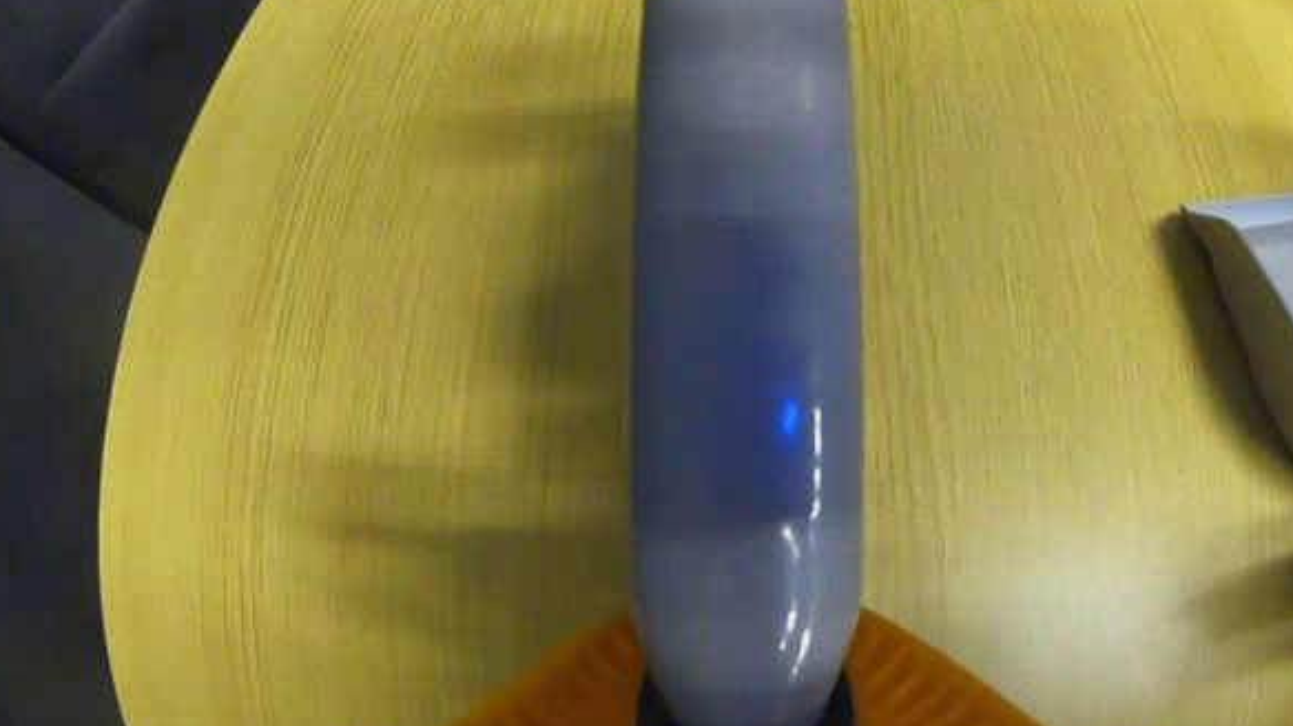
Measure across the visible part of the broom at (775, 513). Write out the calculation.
Actual size ≈ 3.6 cm
Opposite edges: (632, 513), (860, 513)
Apparent size = 860 − 632 = 228 px
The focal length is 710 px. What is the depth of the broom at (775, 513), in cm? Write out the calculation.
Distance = focal length × actual size / apparent size = 710 × 3.6 / 228 = 11.2 cm
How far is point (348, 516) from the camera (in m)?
0.180
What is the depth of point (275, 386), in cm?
19.5
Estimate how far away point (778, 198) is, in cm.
11.2
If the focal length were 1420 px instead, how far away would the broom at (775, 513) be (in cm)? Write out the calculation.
Distance = focal length × actual size / apparent size = 1420 × 3.6 / 228 = 22.4 cm
